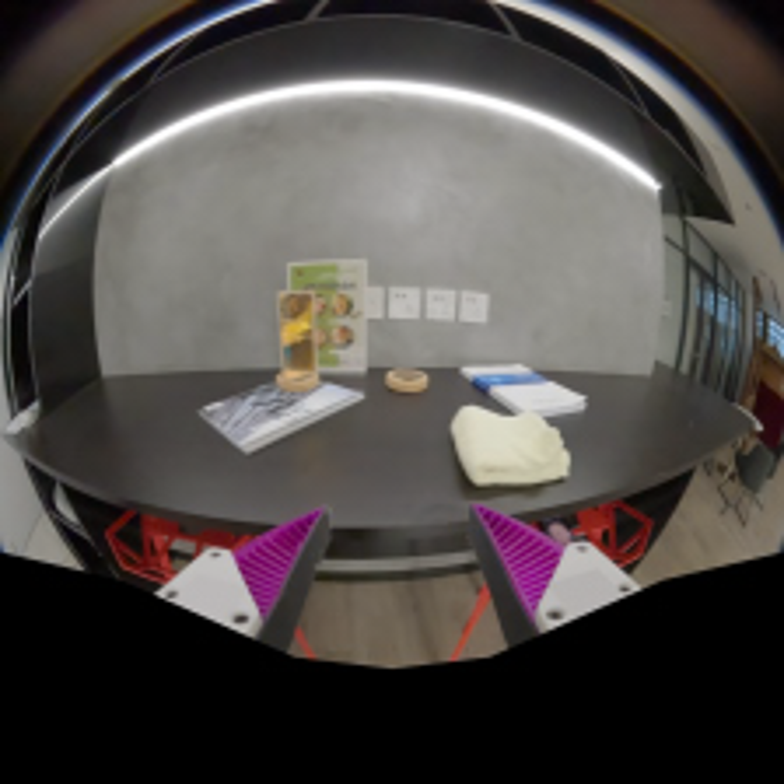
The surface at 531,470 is 0.9 inches above the tabletop.
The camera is 10.7 inches above the tabletop.
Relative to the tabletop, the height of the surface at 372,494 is 0.0 inches.
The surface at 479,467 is 1.2 inches above the tabletop.
